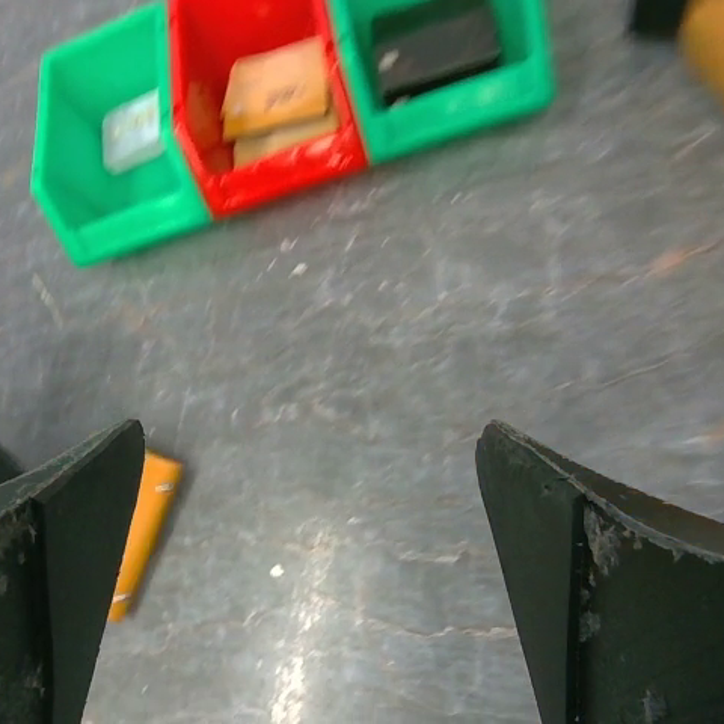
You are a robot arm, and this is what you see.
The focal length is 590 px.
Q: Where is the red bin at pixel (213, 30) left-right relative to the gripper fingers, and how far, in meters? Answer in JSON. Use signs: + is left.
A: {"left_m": 0.074}
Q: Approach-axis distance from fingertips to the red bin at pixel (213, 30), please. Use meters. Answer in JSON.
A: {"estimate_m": 0.420}
